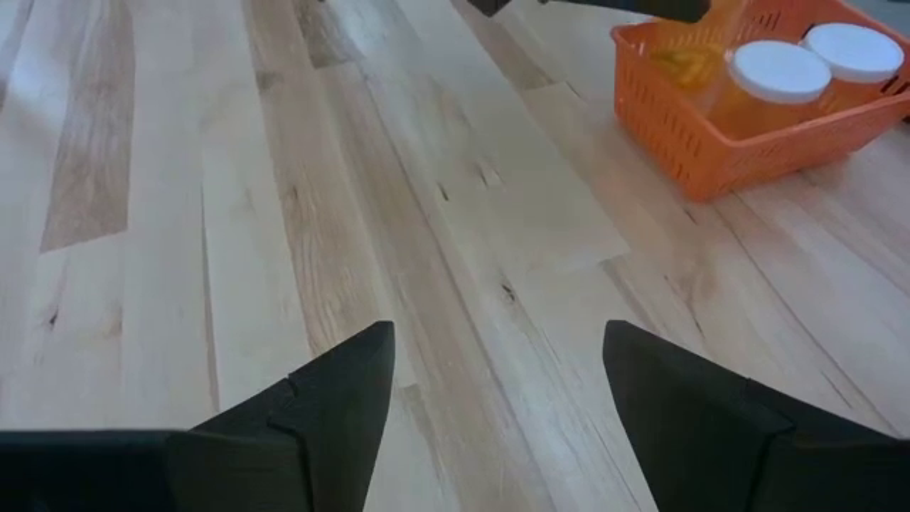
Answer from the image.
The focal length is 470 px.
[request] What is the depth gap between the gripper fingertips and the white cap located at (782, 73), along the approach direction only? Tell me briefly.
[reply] About 155 mm, forward only.
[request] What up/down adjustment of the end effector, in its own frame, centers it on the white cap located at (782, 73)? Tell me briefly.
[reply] Shift 63 mm up.
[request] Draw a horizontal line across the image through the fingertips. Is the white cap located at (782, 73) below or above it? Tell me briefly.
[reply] In the image, the white cap located at (782, 73) is above the fingertips.
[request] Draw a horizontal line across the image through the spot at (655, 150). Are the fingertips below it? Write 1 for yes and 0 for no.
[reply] 1.
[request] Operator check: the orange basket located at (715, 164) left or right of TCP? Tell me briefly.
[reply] Right for the orange basket.
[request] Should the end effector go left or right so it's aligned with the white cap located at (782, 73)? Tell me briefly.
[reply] Hmm, right.
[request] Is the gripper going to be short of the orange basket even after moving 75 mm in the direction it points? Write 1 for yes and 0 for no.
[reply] 1
